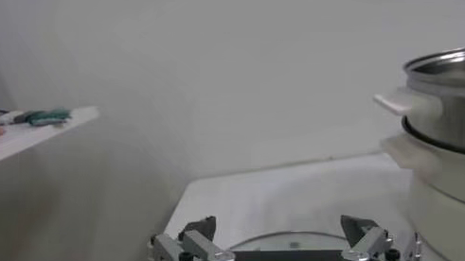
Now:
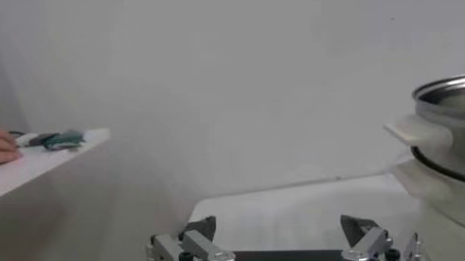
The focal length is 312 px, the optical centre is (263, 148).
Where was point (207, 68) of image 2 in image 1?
[197, 46]
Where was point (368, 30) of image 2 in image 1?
[362, 6]
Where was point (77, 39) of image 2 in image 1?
[62, 15]
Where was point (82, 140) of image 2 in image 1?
[68, 116]
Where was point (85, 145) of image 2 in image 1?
[71, 121]
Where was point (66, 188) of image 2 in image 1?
[56, 170]
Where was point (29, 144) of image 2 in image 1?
[14, 121]
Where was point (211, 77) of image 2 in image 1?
[201, 54]
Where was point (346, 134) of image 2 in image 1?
[338, 114]
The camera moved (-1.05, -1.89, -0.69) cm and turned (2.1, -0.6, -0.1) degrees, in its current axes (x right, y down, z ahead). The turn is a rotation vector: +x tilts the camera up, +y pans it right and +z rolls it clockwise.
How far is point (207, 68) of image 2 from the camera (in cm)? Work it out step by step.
Match in image 1: (197, 46)
Lens distortion: small
With the camera's turn undone = (197, 46) rotated by (-2.1, 0.6, 0.1) degrees = (201, 59)
Parallax in y = 59 - 68 = -9 px, too small to triangulate
Depth ~ 63.6 cm
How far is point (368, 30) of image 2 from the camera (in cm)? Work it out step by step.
Match in image 1: (362, 6)
Lens distortion: small
With the camera's turn undone = (362, 6) rotated by (-2.1, 0.6, 0.1) degrees = (364, 19)
Parallax in y = 19 - 30 = -11 px
Pixels from centre = 19 - 148 = -129 px
Depth = (focal length * move down - pixels from centre * move ahead) / parallax = (312 * (-1.89) - (-129) * (-0.69)) / (-11) = (-589.68 - 89.01) / (-11) = -678.69 / (-11) = 61.7 cm
